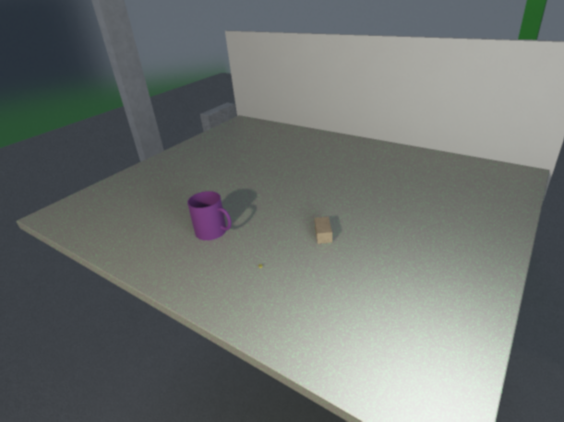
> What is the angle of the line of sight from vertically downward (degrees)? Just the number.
57
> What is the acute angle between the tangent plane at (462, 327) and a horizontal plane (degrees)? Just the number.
0
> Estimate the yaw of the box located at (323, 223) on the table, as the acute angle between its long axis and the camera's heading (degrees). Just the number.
2
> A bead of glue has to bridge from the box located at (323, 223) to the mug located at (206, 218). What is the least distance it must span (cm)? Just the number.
22.5
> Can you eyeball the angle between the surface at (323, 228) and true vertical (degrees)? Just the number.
89
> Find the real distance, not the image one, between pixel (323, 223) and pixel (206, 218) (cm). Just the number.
31.2
